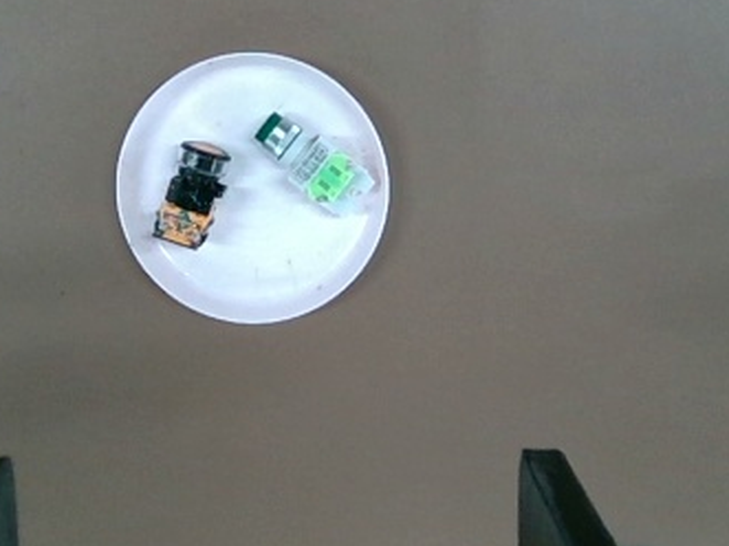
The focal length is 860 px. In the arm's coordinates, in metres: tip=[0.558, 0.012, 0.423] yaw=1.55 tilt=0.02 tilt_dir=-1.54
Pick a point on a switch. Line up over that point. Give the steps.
Switch: pixel (190, 201)
Going straight down, the gripper lands at: (327, 189)
Offset right in the picture ≈ -0.091 m
Offset up in the picture ≈ -0.006 m
Picture right, in the arm's axes = (cos(yaw), sin(yaw)) = (cos(1.55), sin(1.55)) = (0.021, 1.000)
Picture up, in the arm's axes = (-sin(yaw), cos(yaw)) = (-1.000, 0.021)
Move = offset right · picture right + offset up · picture up = -0.091 · (0.021, 1.000) + (-0.006) · (-1.000, 0.021) = (0.004, -0.091) m
Goal = tip + move = (0.558, 0.012) + (0.004, -0.091) = (0.562, -0.079) m
Distance to move = √(0.004² + (-0.091)²) = 0.091 m
Lined up before moving (within 0.02 m)? 0.091 ≥ 0.02, so no
